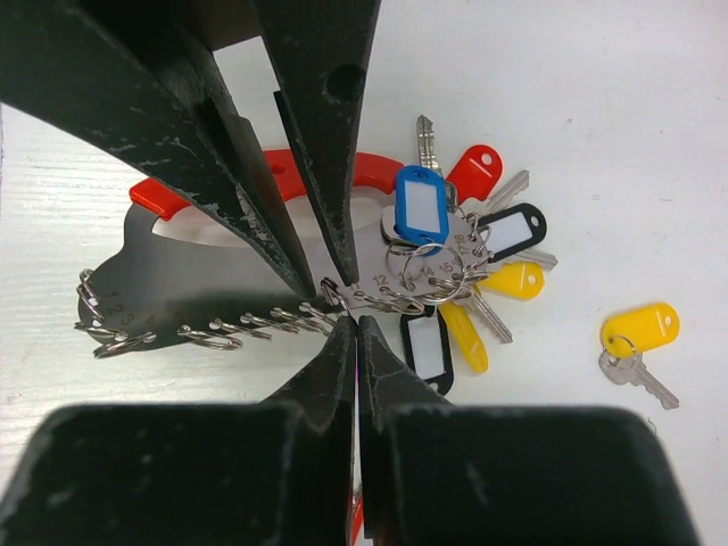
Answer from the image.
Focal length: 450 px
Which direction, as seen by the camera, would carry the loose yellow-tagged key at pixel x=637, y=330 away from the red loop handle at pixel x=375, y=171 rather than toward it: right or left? right
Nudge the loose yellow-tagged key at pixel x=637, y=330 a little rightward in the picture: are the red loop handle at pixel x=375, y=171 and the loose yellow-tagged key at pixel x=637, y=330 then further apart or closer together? further apart
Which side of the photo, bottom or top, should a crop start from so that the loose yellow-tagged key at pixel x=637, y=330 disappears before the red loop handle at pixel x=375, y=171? bottom
